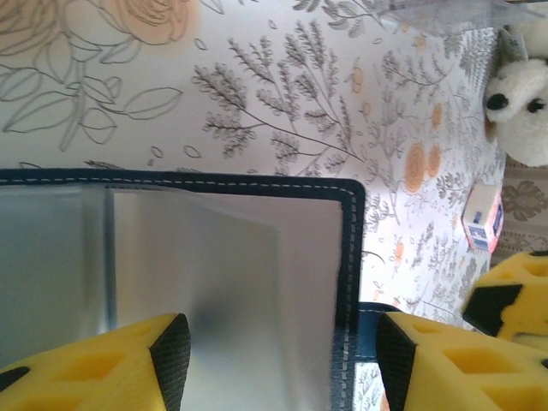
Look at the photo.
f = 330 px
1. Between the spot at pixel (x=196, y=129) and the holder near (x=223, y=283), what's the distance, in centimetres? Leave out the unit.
5.6
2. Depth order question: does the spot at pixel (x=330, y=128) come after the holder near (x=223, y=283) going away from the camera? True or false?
True.
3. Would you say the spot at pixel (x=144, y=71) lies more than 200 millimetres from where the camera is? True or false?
False.
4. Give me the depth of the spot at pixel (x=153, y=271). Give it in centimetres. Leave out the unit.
9.8
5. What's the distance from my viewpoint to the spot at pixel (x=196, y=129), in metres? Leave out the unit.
0.118
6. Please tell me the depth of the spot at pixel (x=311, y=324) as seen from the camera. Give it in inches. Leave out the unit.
3.8
